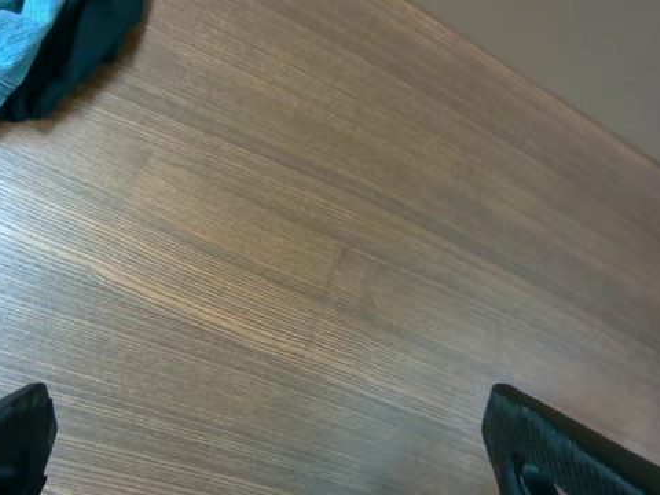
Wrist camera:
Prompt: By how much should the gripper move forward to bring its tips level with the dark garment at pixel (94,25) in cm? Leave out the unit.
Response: 27.2

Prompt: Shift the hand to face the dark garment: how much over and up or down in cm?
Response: 12.4 to the left / 7.6 up

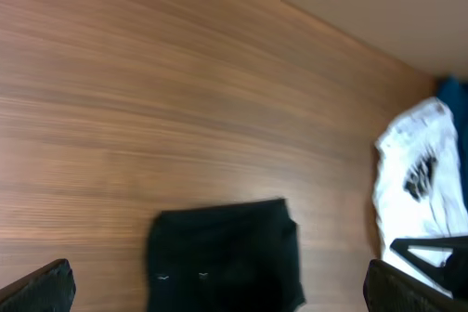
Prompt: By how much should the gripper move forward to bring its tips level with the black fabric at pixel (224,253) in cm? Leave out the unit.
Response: 22.8

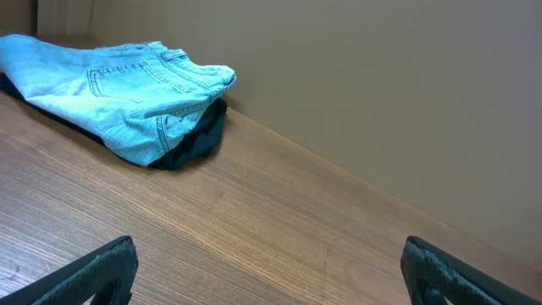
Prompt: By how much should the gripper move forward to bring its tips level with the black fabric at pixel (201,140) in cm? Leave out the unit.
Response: 31.6

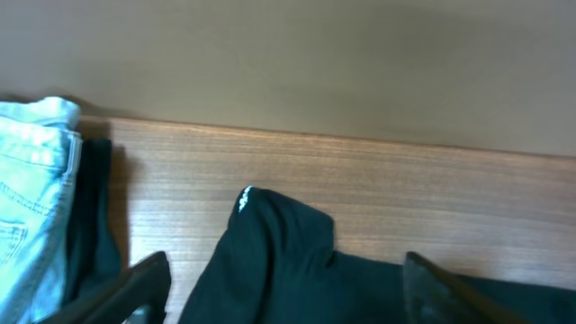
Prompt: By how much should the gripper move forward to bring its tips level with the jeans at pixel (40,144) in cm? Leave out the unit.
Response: 18.8

